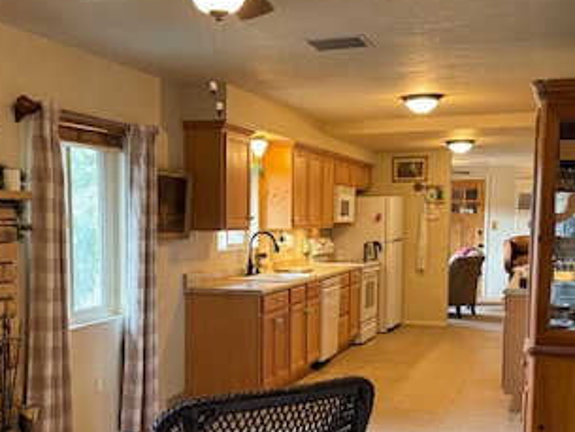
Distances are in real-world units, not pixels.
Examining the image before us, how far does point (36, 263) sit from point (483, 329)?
6959 mm

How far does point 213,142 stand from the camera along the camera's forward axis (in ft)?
19.4

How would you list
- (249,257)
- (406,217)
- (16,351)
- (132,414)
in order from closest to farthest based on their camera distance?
1. (16,351)
2. (132,414)
3. (249,257)
4. (406,217)

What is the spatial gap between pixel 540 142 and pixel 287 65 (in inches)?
73.7

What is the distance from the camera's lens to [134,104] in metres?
5.37

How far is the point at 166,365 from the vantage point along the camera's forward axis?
18.7ft

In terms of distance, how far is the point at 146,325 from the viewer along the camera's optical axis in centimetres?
511

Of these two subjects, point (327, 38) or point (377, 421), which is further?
point (377, 421)

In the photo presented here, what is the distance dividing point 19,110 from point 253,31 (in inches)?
50.7

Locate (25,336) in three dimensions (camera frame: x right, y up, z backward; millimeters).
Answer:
(-1398, -642, -4133)

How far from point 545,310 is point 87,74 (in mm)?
2927

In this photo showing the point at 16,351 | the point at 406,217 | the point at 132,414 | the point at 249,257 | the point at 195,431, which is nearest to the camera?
the point at 195,431

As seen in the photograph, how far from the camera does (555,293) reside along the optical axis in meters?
3.91

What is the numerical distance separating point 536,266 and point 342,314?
4.31m

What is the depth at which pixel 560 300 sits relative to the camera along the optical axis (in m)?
3.93

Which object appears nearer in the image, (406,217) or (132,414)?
(132,414)

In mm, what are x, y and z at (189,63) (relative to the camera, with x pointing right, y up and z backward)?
(-635, 970, -5220)

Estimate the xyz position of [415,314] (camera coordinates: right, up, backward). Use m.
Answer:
(1.67, -1.29, -10.43)

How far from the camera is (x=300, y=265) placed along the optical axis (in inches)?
338

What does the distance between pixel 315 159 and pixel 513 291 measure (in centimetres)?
287

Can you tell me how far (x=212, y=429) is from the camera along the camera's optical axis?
185 centimetres

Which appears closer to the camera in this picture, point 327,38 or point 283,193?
point 327,38

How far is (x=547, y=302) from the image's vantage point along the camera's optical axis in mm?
3901
